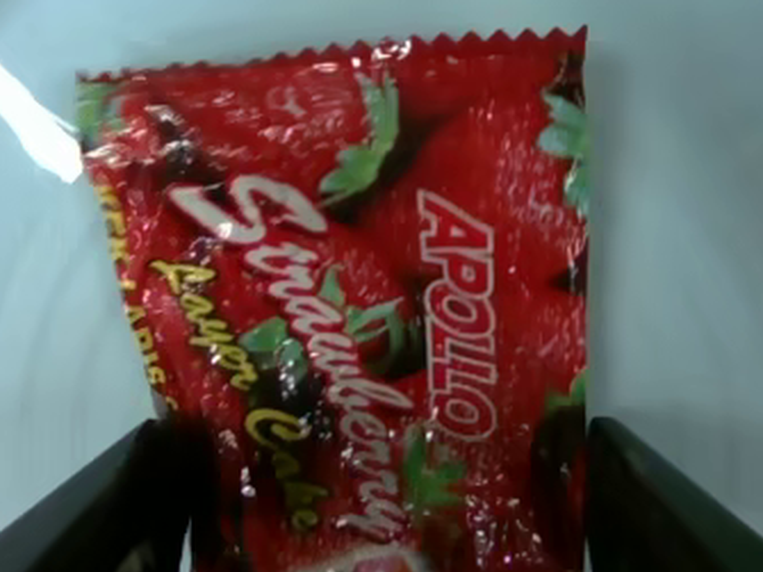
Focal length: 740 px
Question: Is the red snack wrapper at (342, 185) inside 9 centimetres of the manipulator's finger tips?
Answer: yes

